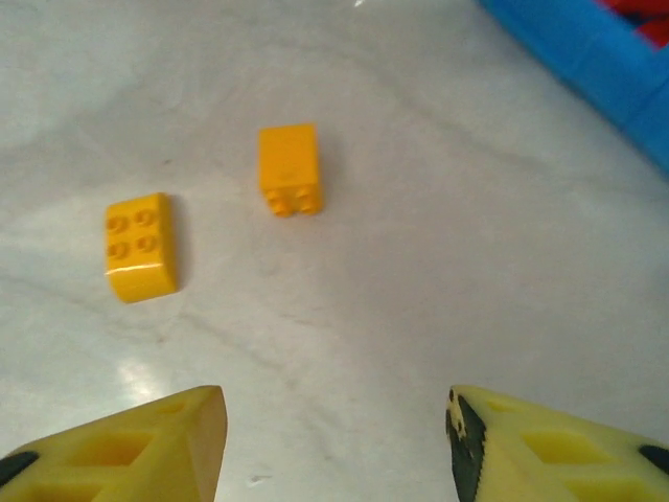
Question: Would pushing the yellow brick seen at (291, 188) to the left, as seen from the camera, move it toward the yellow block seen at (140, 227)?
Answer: yes

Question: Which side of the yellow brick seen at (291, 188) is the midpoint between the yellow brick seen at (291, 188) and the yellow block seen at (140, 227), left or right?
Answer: left

